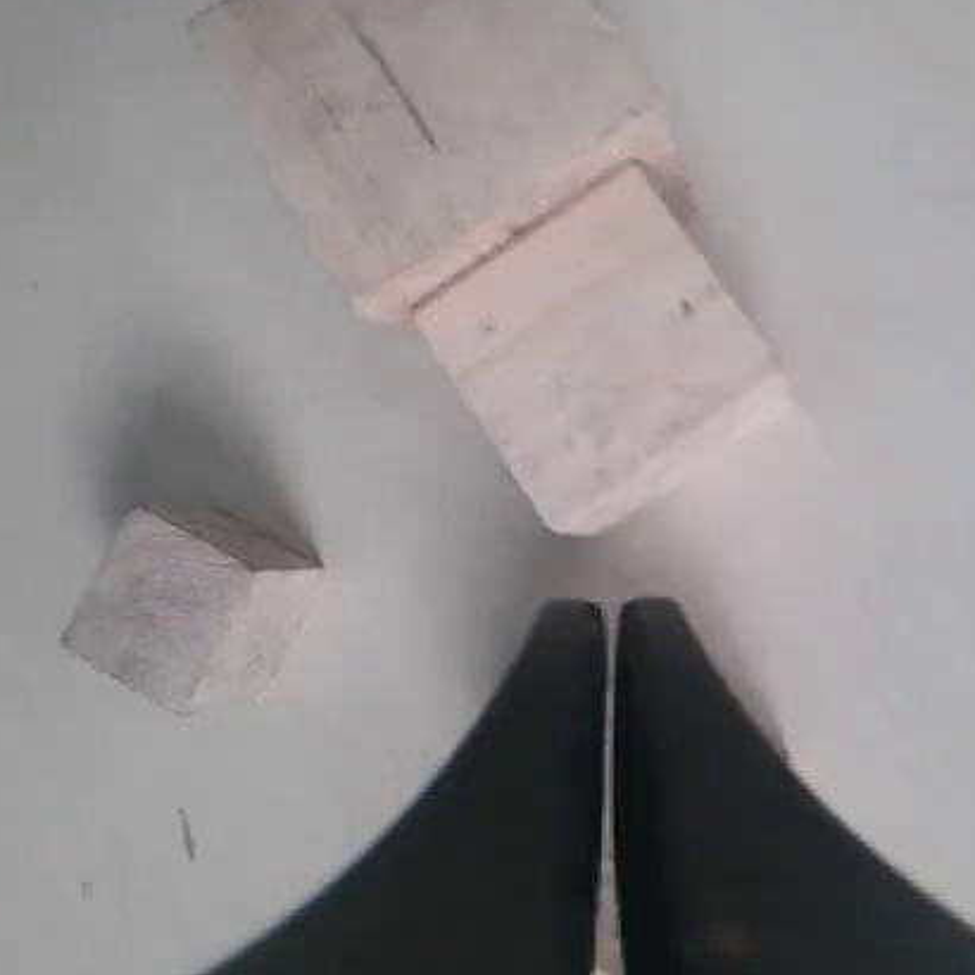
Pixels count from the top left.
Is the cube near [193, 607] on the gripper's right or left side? Left.
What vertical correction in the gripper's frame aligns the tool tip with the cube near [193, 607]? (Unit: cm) Down 8.2 centimeters.
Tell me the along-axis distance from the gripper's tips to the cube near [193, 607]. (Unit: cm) 14.3 centimeters.
